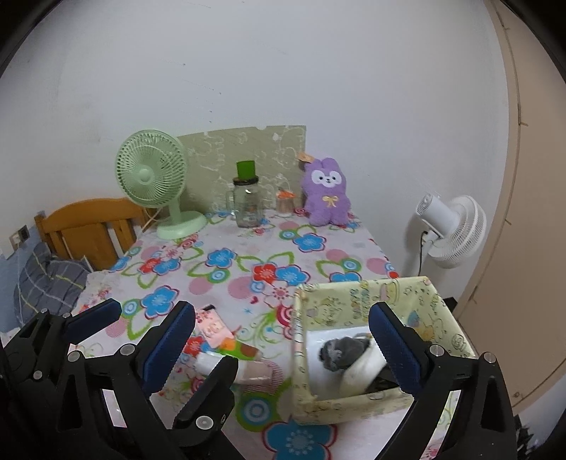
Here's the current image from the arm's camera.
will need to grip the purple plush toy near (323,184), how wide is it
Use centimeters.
About 11.7 centimeters.

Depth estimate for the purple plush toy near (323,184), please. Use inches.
About 23.9 inches.

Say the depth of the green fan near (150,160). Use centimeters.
About 43.1 centimeters.

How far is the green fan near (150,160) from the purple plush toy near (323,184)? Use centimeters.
About 47.1 centimeters.

